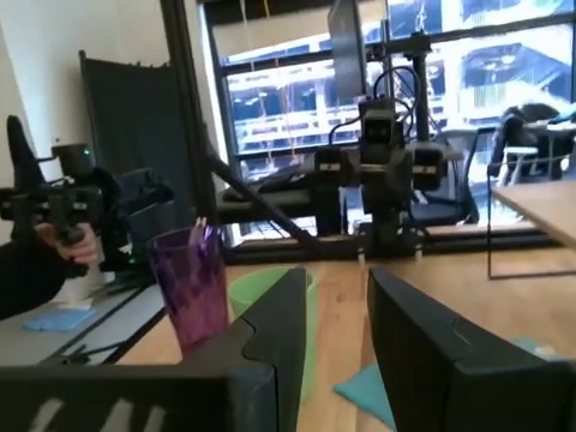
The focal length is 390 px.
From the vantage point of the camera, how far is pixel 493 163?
3.48 meters

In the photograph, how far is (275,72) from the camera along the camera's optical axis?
3805 mm

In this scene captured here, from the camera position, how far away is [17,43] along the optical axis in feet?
7.05

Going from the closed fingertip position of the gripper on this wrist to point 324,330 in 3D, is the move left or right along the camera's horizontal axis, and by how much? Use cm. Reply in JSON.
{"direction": "right", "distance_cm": 3.5}

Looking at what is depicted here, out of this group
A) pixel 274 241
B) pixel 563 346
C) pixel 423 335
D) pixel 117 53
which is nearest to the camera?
pixel 423 335

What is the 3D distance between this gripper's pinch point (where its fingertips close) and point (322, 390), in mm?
342

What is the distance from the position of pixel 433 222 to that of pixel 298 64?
6.946ft

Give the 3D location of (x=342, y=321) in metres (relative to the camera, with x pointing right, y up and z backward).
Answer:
(0.077, -0.147, -0.542)

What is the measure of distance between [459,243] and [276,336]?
0.75 metres

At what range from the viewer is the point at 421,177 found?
0.57 metres

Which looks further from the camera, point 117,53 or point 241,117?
point 241,117

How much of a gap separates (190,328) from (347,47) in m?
1.03

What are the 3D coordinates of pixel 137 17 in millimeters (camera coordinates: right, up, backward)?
(-1136, 1503, -2981)

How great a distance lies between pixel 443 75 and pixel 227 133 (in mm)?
2162

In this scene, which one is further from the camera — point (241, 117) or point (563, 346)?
point (241, 117)

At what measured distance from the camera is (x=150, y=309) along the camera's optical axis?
2.204 ft

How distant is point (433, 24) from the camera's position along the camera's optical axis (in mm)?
3480

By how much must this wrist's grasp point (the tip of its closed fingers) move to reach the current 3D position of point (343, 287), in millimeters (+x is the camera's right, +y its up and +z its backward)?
(80, -102, -547)

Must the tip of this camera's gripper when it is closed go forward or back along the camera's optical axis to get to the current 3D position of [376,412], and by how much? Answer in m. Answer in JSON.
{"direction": "forward", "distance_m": 0.257}

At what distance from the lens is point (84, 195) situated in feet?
2.40

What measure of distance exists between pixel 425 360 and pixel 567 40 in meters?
4.28

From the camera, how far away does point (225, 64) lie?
3.89 m

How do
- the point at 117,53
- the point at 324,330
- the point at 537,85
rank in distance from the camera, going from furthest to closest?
the point at 537,85 > the point at 117,53 > the point at 324,330

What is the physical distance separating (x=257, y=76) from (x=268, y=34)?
0.40m

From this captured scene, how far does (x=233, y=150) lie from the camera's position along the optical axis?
4.05 metres

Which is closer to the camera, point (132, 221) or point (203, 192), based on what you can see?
point (203, 192)

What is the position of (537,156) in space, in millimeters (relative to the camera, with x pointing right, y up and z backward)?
(1933, 461, -2924)
